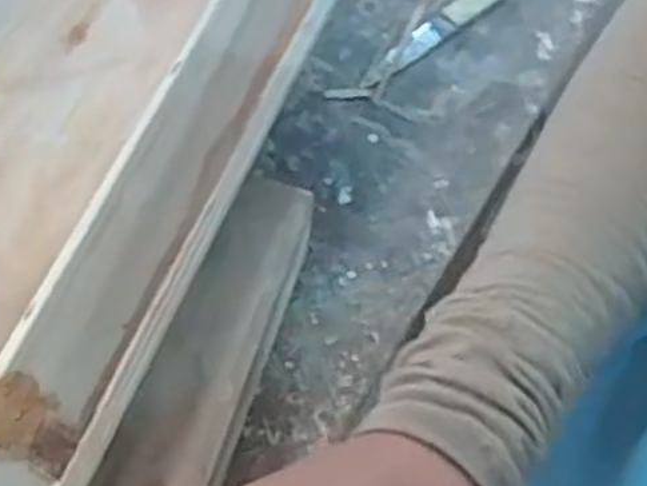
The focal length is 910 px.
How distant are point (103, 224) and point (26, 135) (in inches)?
6.60

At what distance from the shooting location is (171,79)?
15.86 inches

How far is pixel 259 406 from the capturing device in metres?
0.471

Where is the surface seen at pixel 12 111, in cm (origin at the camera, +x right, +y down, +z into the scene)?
(-18.3, -7.7, 51.3)

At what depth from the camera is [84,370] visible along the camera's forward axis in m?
0.350

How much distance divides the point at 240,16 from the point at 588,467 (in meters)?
0.241

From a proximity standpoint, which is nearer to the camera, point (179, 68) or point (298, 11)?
point (179, 68)

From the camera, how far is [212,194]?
39.8 cm

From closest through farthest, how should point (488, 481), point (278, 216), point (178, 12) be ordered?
point (488, 481) → point (278, 216) → point (178, 12)

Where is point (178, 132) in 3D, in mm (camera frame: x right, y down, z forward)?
(-64, -48, 393)

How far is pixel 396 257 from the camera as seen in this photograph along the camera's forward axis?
0.518m

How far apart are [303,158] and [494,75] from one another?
13.5 centimetres

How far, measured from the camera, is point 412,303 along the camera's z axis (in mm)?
506

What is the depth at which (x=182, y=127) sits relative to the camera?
39.5 cm

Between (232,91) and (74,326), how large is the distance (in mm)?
135

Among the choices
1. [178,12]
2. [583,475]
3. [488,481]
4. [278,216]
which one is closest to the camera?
[488,481]

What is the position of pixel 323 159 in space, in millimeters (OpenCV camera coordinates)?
(-1, -49, 540)

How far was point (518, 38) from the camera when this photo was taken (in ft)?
1.947

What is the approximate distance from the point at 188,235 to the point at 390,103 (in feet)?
0.709

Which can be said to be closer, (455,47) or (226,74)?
(226,74)

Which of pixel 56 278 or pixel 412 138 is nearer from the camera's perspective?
pixel 56 278

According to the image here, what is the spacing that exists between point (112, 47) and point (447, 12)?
21.7cm

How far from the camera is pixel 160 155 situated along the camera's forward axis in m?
0.386
